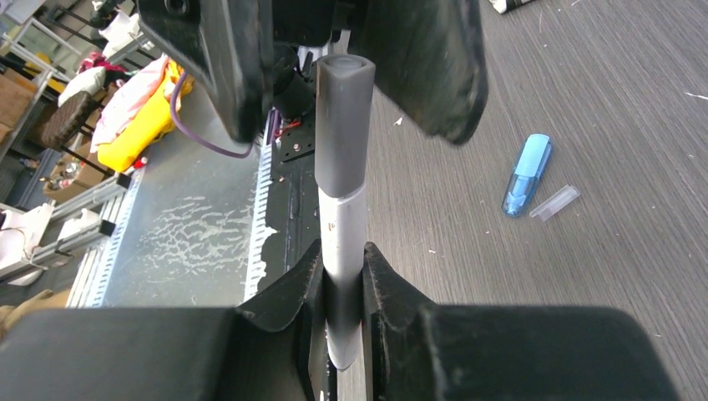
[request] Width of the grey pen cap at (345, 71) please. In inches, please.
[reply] 0.5 in
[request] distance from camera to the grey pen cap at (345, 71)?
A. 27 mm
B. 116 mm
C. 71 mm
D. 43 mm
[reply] C
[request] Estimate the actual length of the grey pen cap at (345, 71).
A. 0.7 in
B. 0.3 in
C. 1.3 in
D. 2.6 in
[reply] C
